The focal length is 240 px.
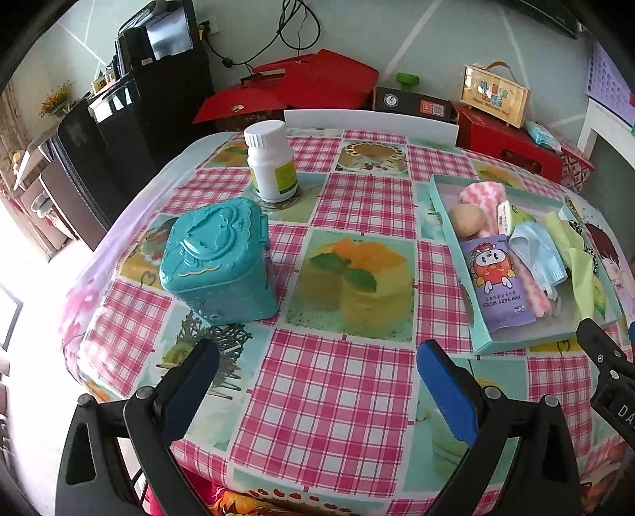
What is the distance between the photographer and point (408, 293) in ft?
0.711

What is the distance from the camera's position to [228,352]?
19.9 centimetres

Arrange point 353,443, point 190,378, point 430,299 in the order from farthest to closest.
point 430,299
point 353,443
point 190,378

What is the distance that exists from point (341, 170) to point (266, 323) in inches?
10.10

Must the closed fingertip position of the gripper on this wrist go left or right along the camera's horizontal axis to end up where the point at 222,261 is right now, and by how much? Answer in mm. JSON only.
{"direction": "left", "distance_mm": 60}

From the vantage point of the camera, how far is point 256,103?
0.516 metres

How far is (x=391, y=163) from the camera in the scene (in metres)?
0.353

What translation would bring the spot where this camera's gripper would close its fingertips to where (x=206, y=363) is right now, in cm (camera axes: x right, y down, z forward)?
(-4.5, 0.3, -4.2)

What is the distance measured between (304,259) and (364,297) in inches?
2.90

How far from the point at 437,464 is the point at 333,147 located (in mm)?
461

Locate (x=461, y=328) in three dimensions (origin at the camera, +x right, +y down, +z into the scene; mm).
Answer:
(132, 50, 190)

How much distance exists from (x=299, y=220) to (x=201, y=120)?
56.0 cm

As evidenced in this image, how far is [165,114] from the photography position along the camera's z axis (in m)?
0.502

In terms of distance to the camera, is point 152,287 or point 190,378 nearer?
point 190,378

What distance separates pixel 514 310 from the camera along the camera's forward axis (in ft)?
0.530

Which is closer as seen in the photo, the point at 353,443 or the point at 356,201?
the point at 353,443

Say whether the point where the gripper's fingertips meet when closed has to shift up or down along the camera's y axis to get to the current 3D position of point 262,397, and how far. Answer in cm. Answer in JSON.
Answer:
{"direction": "down", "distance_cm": 6.4}

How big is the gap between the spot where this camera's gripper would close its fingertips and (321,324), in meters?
0.080

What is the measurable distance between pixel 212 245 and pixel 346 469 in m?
0.184

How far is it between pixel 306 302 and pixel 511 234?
0.234 m

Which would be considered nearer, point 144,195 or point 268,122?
point 268,122

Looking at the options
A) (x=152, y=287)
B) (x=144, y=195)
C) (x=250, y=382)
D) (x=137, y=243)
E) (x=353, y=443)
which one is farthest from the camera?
(x=144, y=195)

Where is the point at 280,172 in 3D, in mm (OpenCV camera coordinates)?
(-44, -122, 277)

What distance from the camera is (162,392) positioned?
63mm

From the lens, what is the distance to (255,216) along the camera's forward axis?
6.80 inches

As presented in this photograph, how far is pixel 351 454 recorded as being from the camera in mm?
138

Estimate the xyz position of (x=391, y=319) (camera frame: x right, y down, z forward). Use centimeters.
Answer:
(6.6, 4.1, 20.5)
